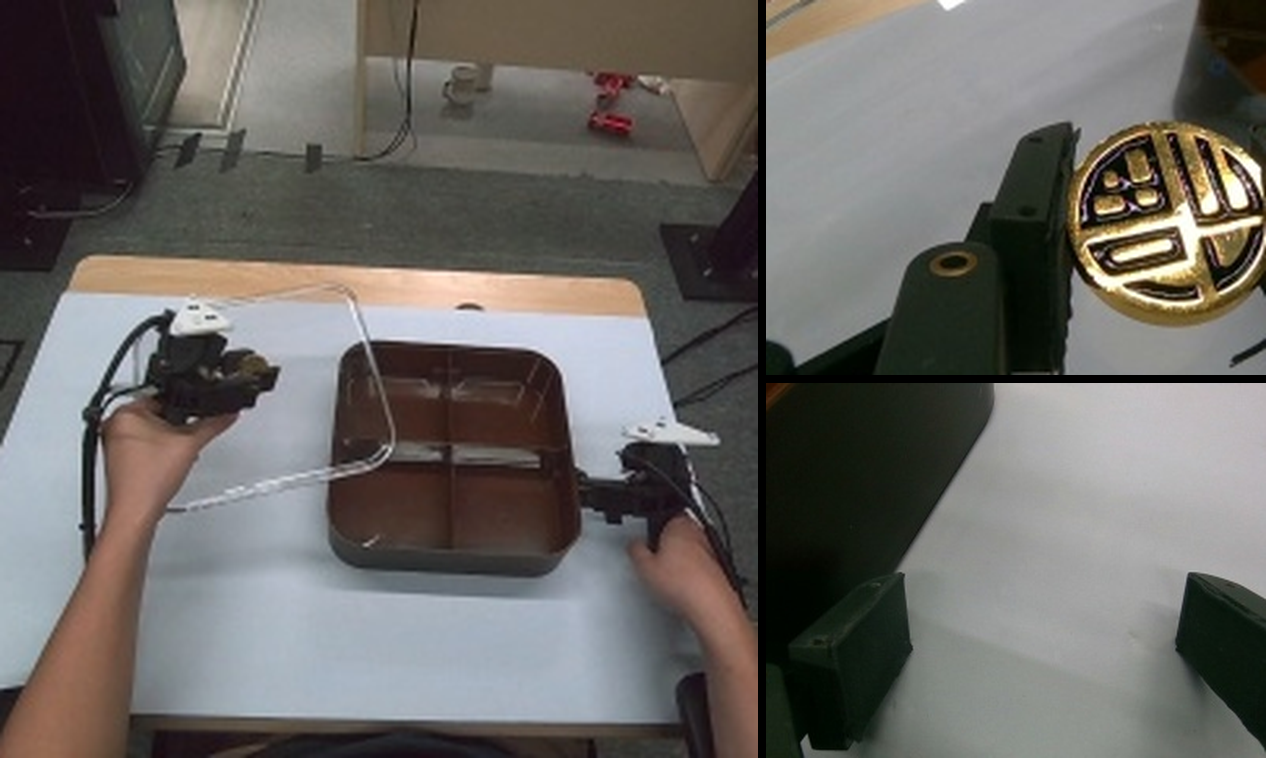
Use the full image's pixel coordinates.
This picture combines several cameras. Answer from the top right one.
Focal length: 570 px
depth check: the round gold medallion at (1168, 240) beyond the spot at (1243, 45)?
No.
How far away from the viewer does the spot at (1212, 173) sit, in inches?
About 3.5 inches from the camera.
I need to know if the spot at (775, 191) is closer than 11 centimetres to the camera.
No.
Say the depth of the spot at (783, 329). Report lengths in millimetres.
Roughly 223 millimetres.
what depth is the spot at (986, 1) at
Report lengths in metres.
That's 0.301 metres.
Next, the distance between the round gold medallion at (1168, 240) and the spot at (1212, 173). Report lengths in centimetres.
1.4 centimetres or so.
